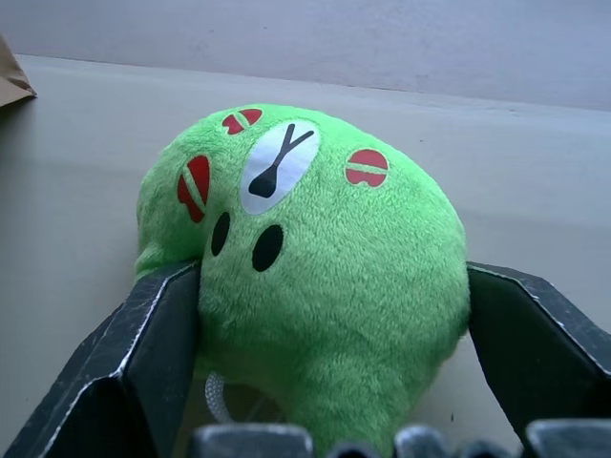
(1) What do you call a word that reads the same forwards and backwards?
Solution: A word that reads the same in both directions is called a palindrome.
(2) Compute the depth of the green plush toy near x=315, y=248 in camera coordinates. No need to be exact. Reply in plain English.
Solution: Depth: 8 cm.
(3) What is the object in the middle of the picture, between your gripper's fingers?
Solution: A green plush toy
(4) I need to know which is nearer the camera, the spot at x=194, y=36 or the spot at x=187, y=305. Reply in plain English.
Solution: The spot at x=187, y=305 is the nearer one.
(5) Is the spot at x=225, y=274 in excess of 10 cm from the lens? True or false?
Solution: False
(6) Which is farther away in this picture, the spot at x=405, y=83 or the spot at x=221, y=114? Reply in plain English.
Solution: The spot at x=405, y=83, it's more distant.
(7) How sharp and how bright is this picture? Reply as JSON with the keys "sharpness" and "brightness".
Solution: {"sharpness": "slightly soft", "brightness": "moderate"}
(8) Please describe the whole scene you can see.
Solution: A fuzzy green plush toy with red, white and black markings sits between two dark gripper fingers. It is on a plain, pale greyish surface, with a similarly pale area behind it. A bit of something brown shows at the upper left edge.
